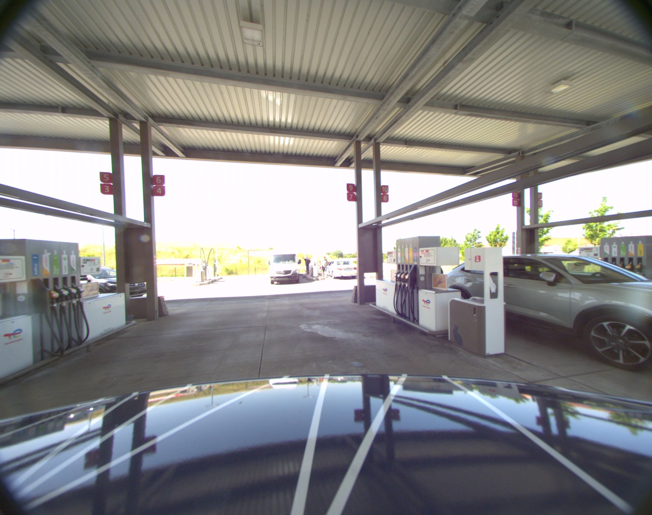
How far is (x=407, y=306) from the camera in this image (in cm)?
513

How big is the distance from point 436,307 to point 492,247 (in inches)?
1241

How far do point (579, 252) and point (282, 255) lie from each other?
47.8 ft

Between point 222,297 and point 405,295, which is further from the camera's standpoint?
point 222,297

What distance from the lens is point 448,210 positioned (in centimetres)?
449

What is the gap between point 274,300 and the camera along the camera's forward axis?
32.7 feet

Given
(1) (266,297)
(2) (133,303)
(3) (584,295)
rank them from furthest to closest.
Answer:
1. (1) (266,297)
2. (2) (133,303)
3. (3) (584,295)

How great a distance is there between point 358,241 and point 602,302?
5.41m

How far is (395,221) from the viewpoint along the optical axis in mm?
5279

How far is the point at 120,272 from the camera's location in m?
6.22

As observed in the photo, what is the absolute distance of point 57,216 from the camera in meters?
3.73

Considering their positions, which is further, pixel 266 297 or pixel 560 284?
pixel 266 297

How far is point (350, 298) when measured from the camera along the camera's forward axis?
9875 mm

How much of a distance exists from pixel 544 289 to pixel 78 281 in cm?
828

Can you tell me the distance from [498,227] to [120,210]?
34697mm

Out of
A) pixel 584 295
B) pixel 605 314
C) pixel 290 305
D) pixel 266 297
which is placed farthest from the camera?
pixel 266 297

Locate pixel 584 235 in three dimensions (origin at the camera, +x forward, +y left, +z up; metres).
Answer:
(22.99, -25.84, 2.45)

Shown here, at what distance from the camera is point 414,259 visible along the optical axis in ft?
15.8

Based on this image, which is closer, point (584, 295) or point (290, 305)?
point (584, 295)

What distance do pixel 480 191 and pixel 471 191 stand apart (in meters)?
0.15

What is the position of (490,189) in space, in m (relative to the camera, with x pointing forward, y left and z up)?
(2.90, -2.07, 0.90)

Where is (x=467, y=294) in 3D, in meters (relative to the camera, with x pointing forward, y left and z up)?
(5.21, -3.19, -0.78)

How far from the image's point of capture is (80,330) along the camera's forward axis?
4154mm
